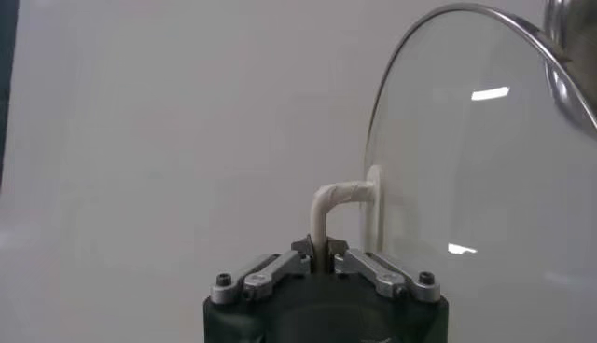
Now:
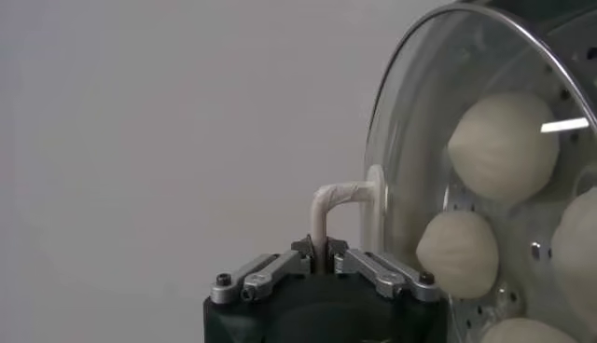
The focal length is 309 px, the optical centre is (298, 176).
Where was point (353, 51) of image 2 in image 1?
out of view
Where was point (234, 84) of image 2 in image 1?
out of view
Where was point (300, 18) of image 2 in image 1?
out of view
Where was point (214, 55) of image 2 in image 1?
out of view
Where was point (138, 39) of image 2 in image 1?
out of view
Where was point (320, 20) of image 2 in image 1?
out of view
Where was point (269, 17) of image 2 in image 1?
out of view
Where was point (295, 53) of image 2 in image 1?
out of view
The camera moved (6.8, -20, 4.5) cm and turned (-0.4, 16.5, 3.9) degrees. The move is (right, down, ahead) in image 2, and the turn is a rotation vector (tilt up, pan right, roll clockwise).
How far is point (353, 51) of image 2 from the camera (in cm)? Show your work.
Match in image 1: out of view, so can't triangulate
Depth by eye ≈ 56.3 cm
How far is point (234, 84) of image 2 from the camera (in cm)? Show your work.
Match in image 1: out of view, so can't triangulate
Depth by eye ≈ 54.3 cm
